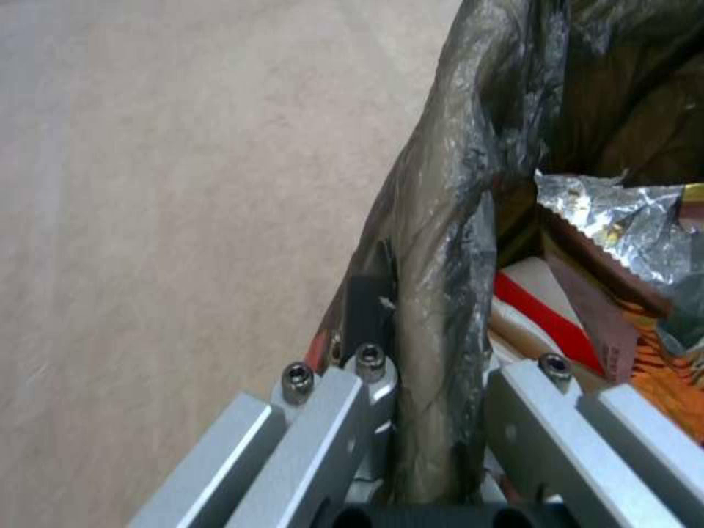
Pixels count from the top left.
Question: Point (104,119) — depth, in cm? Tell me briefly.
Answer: Relative to the camera, point (104,119) sits at a depth of 75.8 centimeters.

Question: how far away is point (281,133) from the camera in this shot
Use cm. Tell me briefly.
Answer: Point (281,133) has a depth from the camera of 74.6 centimeters.

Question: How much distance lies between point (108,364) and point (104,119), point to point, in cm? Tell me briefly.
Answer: Measured in 3D, the distance from point (108,364) to point (104,119) is 45.0 centimeters.

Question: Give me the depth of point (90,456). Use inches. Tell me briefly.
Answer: The z-distance from the camera to point (90,456) is 18.5 inches.

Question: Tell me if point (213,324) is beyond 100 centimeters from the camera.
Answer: no

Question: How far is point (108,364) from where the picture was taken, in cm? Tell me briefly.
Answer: The distance between the lens and point (108,364) is 52.3 centimeters.

